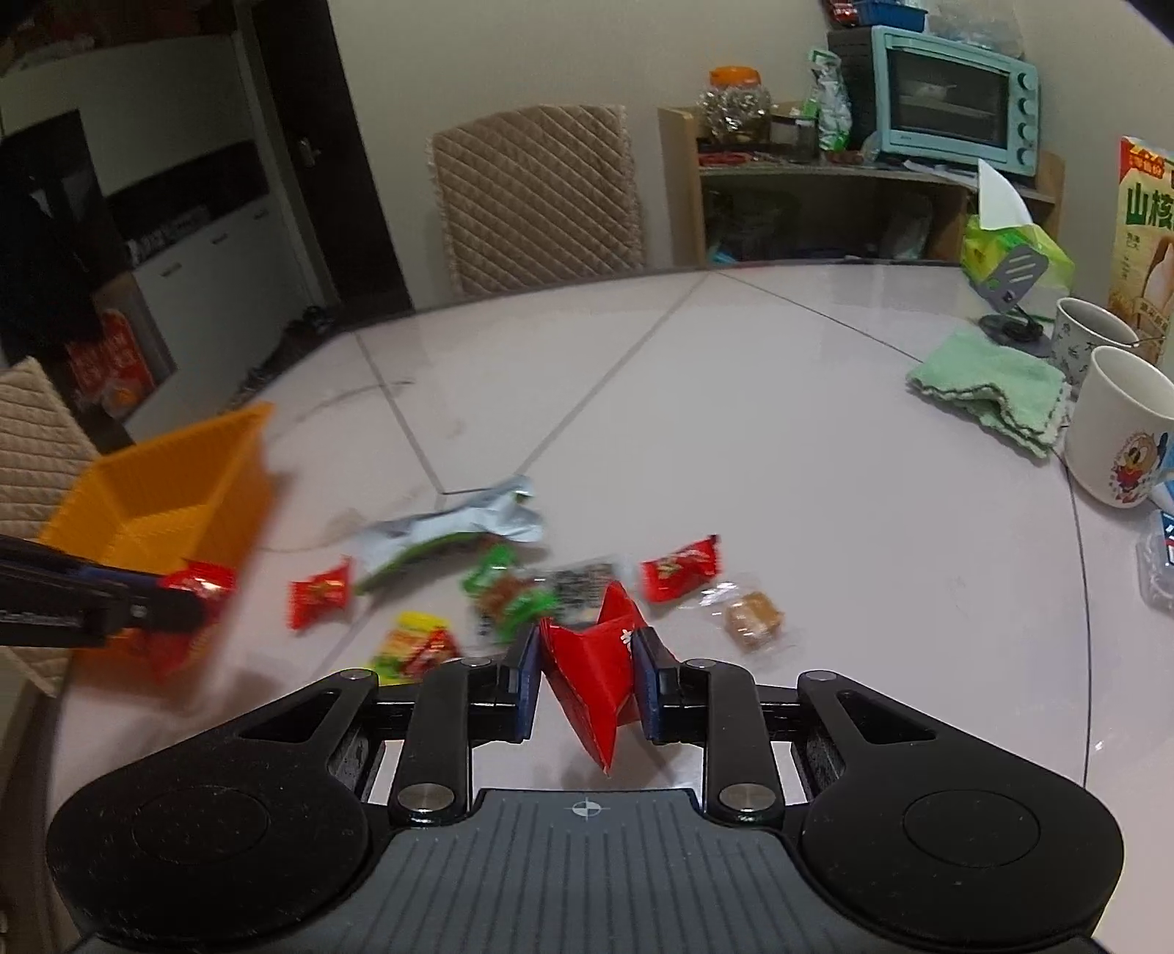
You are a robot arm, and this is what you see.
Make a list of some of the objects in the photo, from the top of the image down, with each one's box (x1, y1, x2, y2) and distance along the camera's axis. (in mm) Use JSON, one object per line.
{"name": "beige quilted chair", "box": [427, 106, 644, 297], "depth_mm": 1032}
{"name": "green cloth", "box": [907, 328, 1068, 457], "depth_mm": 300}
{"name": "orange plastic box", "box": [39, 404, 273, 575], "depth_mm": 396}
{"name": "silver snack packet", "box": [351, 476, 544, 593], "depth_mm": 306}
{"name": "green wrapped candy", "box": [462, 544, 558, 641], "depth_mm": 239}
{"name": "silver snack packet", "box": [534, 557, 621, 629], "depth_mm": 253}
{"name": "yellow snack packet", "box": [368, 611, 461, 685], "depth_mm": 256}

